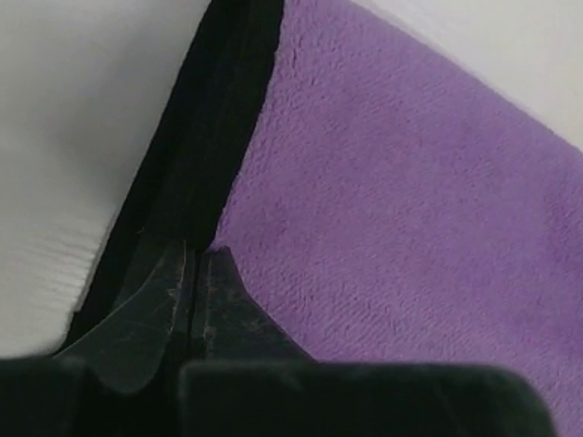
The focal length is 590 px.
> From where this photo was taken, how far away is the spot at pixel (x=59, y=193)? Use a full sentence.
The image puts the spot at pixel (x=59, y=193) at a depth of 6.8 in.
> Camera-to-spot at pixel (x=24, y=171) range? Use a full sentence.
In camera coordinates, the spot at pixel (x=24, y=171) has a depth of 6.6 in.
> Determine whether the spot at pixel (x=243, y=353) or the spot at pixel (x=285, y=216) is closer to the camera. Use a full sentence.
Depth-wise, of the spot at pixel (x=243, y=353) and the spot at pixel (x=285, y=216), the nearer is the spot at pixel (x=243, y=353).
